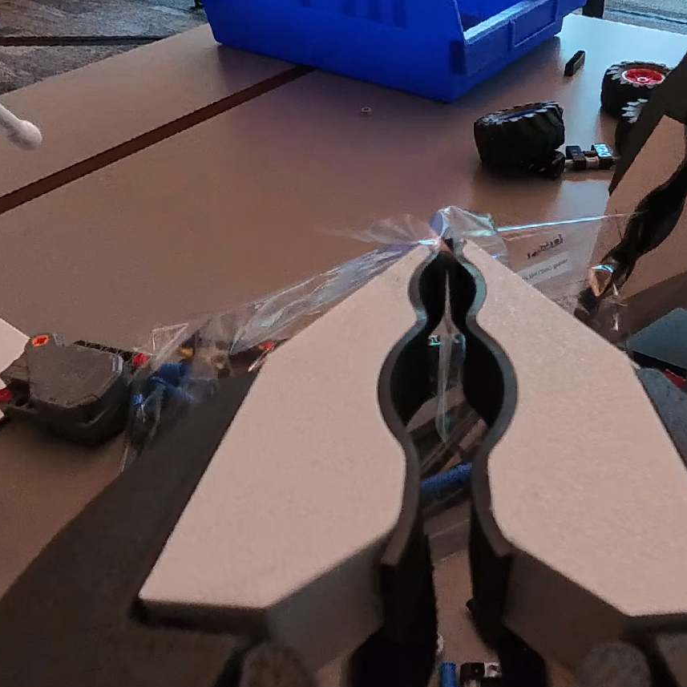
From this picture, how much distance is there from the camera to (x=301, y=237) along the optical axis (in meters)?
0.368

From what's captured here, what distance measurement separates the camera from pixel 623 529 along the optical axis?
0.068m

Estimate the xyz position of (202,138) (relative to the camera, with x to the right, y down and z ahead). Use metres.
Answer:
(-0.095, -0.148, 0.475)

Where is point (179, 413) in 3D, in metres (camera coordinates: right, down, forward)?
(-0.059, 0.025, 0.260)

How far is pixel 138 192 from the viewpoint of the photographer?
426 mm

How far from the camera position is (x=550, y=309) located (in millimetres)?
104

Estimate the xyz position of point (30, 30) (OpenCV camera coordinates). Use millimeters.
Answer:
(-1333, -1389, 3039)

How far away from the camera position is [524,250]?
272mm

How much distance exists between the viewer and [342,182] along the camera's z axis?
0.408 metres

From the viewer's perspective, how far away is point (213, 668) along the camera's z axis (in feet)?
0.207

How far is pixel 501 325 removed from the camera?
101 mm

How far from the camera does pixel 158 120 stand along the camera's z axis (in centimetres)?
50.3
